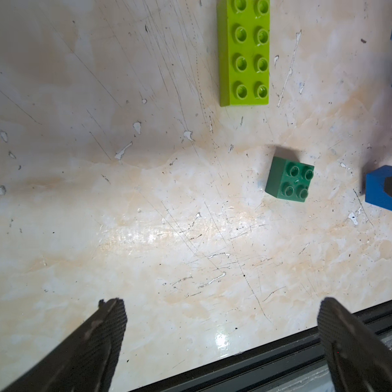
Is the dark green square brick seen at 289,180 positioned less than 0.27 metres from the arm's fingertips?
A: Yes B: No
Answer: A
